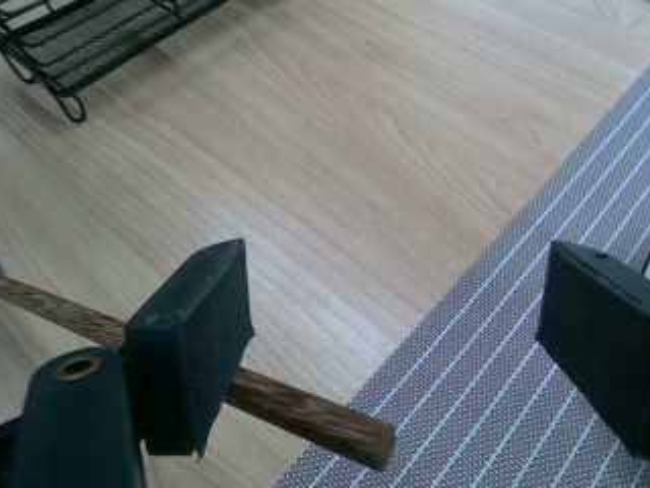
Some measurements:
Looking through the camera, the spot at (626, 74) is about 31.9 cm away.
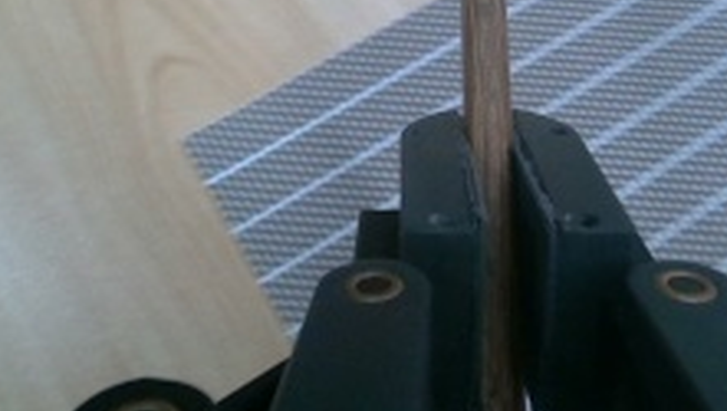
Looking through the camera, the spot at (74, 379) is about 16.0 cm away.
